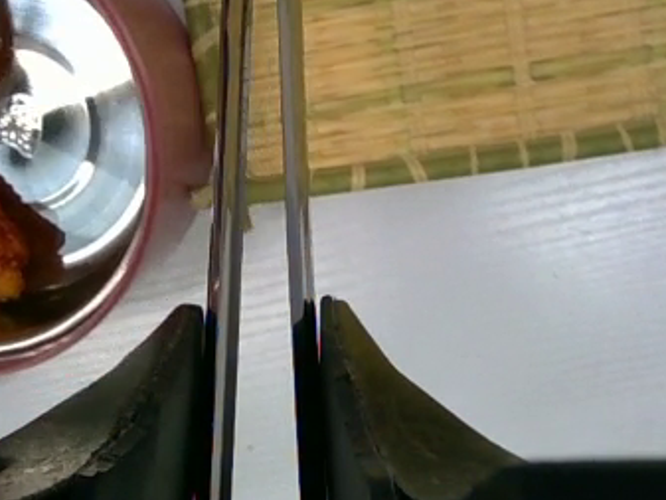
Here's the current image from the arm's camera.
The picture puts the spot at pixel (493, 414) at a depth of 29.5 cm.
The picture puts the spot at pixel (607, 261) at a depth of 27.6 cm.
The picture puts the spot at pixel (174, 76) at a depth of 23.4 cm.
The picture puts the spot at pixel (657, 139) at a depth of 25.1 cm.
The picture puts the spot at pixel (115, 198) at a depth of 27.8 cm.
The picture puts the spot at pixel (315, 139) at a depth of 25.9 cm.
